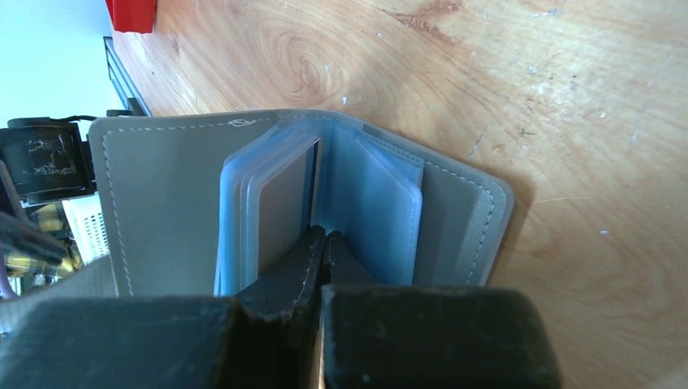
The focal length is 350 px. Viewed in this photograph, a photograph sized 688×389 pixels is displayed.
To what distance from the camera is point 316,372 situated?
0.09m

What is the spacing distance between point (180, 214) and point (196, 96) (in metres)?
0.17

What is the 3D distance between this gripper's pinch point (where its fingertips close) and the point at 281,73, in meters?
0.08

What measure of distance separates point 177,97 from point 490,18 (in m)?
0.30

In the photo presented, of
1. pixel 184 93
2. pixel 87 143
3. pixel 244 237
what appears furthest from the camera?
pixel 87 143

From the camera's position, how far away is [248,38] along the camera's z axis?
0.609ft

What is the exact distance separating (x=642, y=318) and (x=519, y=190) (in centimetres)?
3.6

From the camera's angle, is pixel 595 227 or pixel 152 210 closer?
pixel 595 227

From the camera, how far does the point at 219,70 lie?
0.23 meters

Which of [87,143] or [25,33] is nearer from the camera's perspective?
[87,143]

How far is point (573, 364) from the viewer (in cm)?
8.5

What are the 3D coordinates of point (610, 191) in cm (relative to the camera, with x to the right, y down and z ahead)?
(5.7, 0.0, 7.2)

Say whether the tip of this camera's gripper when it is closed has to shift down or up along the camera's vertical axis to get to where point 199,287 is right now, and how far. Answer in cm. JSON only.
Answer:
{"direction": "down", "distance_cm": 2.2}

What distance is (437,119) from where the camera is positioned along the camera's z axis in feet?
0.34

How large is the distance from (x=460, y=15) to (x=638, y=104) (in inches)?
1.82

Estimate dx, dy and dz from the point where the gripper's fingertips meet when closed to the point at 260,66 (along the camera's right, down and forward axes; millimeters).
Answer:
(-36, -84, 32)

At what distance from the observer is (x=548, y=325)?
0.290 feet

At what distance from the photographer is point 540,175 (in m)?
0.08

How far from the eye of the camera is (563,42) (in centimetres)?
7.4

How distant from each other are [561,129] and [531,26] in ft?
0.08

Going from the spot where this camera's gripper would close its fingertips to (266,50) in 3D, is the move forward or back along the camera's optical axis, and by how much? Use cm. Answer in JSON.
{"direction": "forward", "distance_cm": 2.4}

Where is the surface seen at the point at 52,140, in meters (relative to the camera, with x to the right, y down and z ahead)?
(-0.295, -0.053, 0.353)

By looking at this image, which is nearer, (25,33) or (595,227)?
(595,227)

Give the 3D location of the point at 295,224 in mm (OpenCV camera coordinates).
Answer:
(-16, 11, 123)

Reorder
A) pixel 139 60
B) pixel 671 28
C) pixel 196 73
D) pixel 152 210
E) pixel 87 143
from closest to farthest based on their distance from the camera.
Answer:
pixel 671 28 → pixel 152 210 → pixel 196 73 → pixel 87 143 → pixel 139 60

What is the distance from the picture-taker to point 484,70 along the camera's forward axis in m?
0.09
